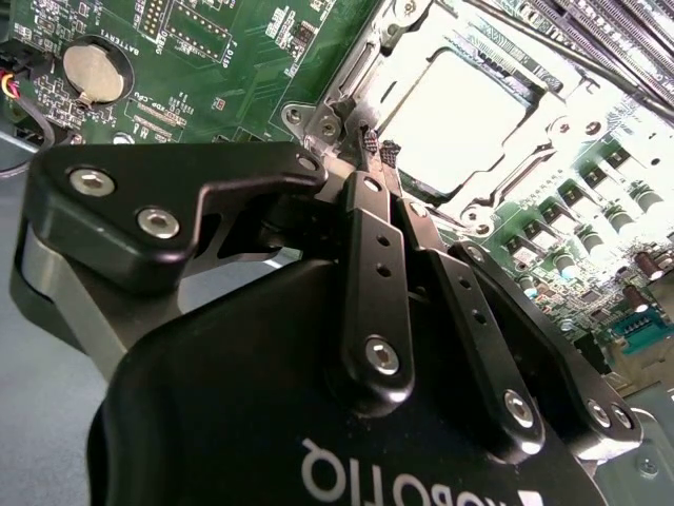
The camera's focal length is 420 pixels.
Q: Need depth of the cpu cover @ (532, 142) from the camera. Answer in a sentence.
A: The distance from the camera to the cpu cover @ (532, 142) is 150 millimetres.
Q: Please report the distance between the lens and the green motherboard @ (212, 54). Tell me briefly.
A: The green motherboard @ (212, 54) is at a depth of 141 millimetres.
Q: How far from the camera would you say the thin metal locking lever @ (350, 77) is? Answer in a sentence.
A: The thin metal locking lever @ (350, 77) appears at a camera distance of 138 millimetres.
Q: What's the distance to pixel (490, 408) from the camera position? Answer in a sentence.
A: Seen from the camera, pixel (490, 408) lies at a depth of 73 millimetres.
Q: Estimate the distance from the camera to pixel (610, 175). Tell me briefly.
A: Pixel (610, 175) sits 161 millimetres from the camera.
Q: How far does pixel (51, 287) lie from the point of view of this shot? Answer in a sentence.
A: The distance from the camera to pixel (51, 287) comes out to 77 millimetres.
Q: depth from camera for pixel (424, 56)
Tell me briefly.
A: The distance from the camera to pixel (424, 56) is 132 millimetres.
